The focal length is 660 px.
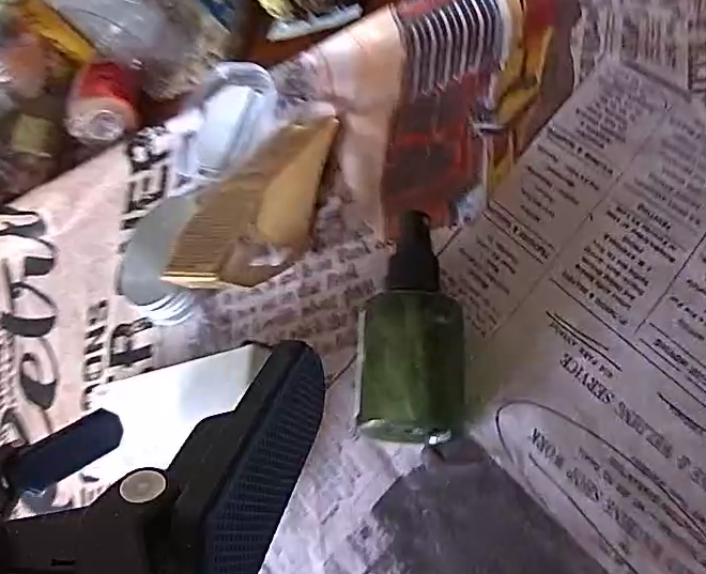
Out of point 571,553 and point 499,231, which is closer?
point 571,553

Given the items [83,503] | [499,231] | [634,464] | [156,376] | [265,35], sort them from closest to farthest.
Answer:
1. [634,464]
2. [499,231]
3. [156,376]
4. [83,503]
5. [265,35]

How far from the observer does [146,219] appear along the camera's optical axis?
38.8 cm

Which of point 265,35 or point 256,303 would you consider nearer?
point 256,303

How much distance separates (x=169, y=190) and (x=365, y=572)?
0.26 m

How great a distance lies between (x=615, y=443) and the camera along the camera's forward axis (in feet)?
0.72

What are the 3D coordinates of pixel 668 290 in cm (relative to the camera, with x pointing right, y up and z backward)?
(11.8, -0.3, -22.9)

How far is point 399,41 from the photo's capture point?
356 millimetres

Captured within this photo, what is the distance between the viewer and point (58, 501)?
37.3cm

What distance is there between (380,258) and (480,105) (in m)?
0.09

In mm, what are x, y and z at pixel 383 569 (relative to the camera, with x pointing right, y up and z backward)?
(7, -115, -253)

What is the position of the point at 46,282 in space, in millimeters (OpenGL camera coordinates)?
(-232, -4, -458)

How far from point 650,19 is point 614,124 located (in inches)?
2.53

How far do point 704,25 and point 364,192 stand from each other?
7.33 inches

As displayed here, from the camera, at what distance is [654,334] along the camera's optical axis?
22.6 cm

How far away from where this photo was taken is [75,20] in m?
0.40

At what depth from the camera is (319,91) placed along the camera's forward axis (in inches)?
14.65

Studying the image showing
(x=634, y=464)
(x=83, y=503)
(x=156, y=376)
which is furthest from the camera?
(x=83, y=503)

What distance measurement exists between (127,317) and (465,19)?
265 millimetres

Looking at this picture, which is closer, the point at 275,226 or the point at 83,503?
the point at 275,226

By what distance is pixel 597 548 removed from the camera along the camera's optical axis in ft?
0.69

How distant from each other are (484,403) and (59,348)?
11.98 inches

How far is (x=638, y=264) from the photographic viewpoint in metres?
0.24
